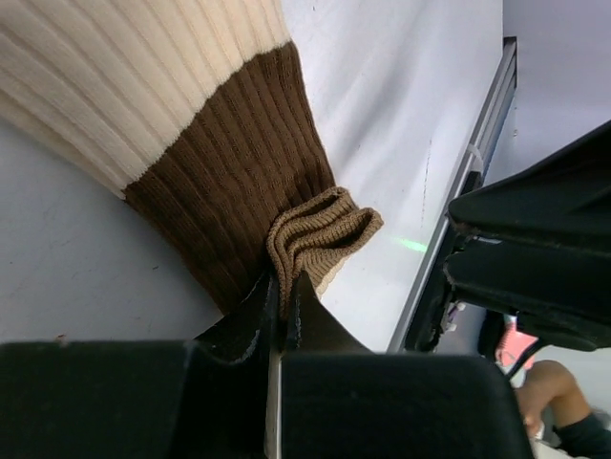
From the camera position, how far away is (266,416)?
0.231 feet

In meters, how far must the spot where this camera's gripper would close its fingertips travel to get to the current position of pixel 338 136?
0.072

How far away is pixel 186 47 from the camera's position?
0.315 ft

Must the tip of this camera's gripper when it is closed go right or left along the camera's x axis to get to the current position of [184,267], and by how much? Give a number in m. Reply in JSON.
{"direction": "left", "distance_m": 0.032}

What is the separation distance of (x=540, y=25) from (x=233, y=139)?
47.3 centimetres

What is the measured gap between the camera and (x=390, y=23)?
0.648ft

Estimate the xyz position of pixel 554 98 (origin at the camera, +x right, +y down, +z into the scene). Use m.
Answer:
(0.331, -0.177, 0.488)

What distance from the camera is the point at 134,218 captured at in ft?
0.335

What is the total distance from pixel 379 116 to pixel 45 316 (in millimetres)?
179

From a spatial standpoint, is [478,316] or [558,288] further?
[478,316]

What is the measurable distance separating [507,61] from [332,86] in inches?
15.21

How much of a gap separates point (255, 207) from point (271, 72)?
45mm

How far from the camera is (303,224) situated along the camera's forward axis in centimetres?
14.1

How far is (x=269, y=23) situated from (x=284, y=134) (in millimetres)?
35

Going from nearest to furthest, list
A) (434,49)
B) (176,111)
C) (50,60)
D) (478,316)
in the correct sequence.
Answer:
(50,60), (176,111), (434,49), (478,316)

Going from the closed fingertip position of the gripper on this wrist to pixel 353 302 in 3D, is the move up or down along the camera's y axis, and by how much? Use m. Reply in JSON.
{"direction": "down", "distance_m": 0.025}

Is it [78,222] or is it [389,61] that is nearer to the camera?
[78,222]

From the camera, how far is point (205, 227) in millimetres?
112

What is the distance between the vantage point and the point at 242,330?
85 mm

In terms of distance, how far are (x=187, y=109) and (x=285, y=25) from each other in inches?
1.94

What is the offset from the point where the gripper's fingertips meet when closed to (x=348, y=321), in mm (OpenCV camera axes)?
(33, 37, 78)

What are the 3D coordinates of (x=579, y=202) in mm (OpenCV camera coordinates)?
(88, -9, 118)

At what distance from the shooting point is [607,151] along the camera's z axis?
128mm

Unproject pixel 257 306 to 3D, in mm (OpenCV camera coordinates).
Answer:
(-13, 20, 101)

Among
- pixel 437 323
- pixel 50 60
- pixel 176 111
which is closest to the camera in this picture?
pixel 50 60

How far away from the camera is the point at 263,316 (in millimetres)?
94

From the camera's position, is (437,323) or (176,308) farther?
(437,323)
